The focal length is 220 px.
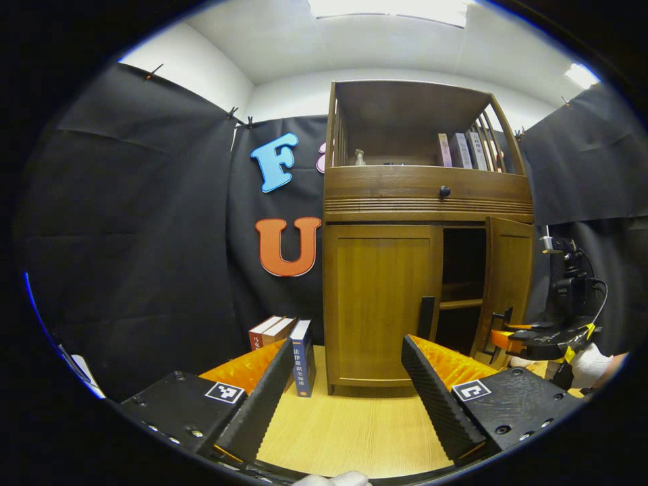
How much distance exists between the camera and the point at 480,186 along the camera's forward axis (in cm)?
40.0

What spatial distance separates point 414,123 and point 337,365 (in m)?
0.988

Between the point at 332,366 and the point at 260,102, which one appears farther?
the point at 260,102

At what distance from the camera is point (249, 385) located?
8.2cm

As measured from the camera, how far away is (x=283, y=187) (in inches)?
38.59

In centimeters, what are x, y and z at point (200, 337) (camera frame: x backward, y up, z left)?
(-73.7, -45.1, 55.0)

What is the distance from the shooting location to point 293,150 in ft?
3.207

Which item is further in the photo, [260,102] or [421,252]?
[260,102]

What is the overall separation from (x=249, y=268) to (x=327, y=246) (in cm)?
62.9

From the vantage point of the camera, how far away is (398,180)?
45.0cm

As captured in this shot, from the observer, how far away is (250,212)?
39.09 inches

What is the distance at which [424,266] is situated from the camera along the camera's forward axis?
436mm

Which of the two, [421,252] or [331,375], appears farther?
[331,375]

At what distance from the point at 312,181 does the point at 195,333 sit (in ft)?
3.033

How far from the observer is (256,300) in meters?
0.980

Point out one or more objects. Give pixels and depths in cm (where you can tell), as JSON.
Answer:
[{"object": "small bottle", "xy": [360, 157], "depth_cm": 76.1}, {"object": "pale table", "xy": [354, 432]}, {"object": "dark knob", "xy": [443, 191], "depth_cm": 41.0}]

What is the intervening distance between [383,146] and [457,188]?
499mm

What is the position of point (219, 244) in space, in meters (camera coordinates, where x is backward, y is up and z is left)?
(-0.918, -0.006, 0.484)
